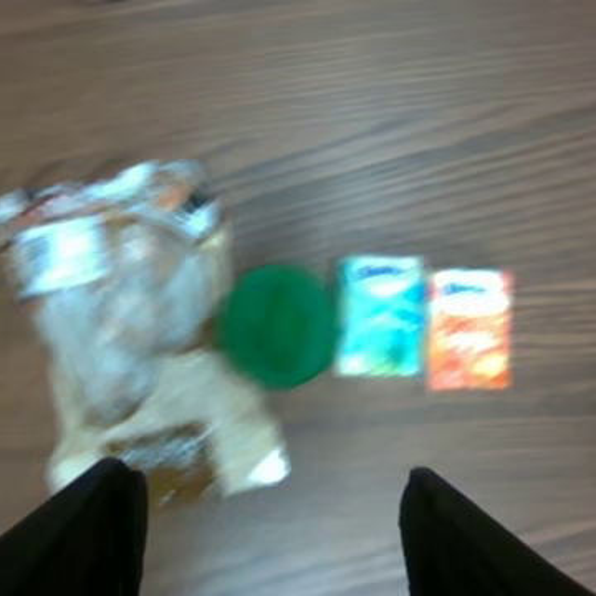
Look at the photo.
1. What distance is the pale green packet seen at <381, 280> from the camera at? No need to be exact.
around 33 cm
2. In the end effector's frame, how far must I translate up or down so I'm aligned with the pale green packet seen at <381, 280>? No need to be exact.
down by 6 cm
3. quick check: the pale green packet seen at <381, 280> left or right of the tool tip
right
